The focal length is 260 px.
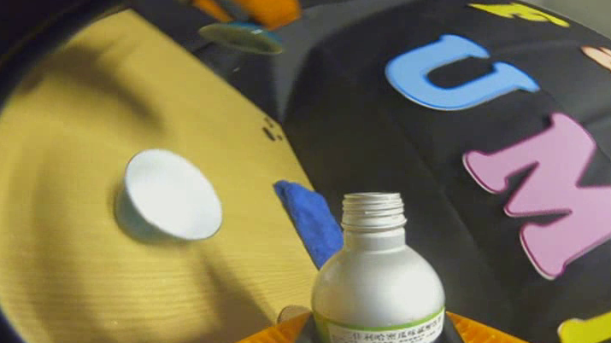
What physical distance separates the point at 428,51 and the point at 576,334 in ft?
2.757

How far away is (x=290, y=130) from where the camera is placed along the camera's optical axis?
690mm

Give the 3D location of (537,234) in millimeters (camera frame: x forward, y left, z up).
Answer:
(317, -418, -106)

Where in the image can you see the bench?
[87, 279]

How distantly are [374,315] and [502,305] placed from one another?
1.485ft

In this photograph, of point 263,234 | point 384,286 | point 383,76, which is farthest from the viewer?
point 383,76

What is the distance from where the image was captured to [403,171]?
495 mm

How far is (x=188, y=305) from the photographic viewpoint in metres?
0.139

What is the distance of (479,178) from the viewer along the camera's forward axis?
40.6cm

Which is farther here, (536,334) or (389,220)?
(536,334)

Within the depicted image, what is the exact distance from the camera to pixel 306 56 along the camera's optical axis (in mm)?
648

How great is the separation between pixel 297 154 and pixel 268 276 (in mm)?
445

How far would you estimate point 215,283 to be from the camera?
0.587 ft

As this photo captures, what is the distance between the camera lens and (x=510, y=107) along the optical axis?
1.314 ft

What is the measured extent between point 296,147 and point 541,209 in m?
0.582

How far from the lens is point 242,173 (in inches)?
14.47

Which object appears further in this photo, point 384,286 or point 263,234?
point 263,234

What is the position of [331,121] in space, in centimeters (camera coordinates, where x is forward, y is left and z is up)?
(62.3, -5.7, 14.0)

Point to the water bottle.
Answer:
[378, 305]

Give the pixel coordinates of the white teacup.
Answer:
(168, 195)
